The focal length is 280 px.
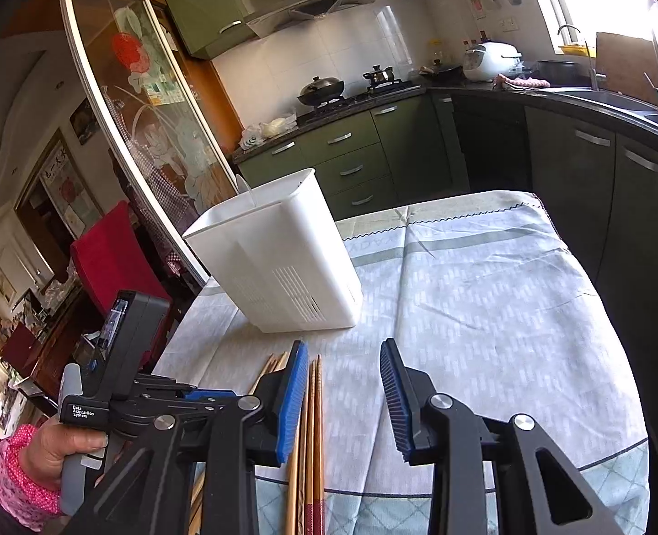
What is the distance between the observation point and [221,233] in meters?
0.24

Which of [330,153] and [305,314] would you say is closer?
[305,314]

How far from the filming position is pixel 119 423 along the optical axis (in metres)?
0.12

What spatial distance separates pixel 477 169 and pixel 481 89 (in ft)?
1.62

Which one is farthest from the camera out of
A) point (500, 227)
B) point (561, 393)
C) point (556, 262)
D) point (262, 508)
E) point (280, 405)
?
point (500, 227)

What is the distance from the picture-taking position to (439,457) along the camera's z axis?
59 mm

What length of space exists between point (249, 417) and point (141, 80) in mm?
1427

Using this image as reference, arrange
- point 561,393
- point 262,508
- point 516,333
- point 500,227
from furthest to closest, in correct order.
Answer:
1. point 500,227
2. point 516,333
3. point 262,508
4. point 561,393

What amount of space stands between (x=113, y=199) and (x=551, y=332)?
3.20 metres

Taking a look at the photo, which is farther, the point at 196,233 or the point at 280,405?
the point at 196,233

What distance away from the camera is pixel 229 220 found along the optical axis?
22.5 centimetres

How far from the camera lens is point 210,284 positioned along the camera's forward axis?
519 millimetres

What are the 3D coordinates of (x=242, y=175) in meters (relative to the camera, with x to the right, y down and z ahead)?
(-0.547, -0.583, 1.661)

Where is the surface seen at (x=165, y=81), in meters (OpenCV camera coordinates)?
(-0.854, -0.977, 1.042)

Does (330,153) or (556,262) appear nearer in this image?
(556,262)

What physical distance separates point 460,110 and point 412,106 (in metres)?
0.40

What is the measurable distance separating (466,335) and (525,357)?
0.198 ft

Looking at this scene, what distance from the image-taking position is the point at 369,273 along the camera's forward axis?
35.4 cm

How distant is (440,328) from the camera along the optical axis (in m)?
0.24

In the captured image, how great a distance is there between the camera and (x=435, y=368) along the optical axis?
21.6 centimetres

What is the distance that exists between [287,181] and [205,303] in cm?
31.3

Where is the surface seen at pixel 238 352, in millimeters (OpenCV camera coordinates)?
(-115, 106, 334)

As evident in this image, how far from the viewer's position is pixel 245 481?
0.160ft
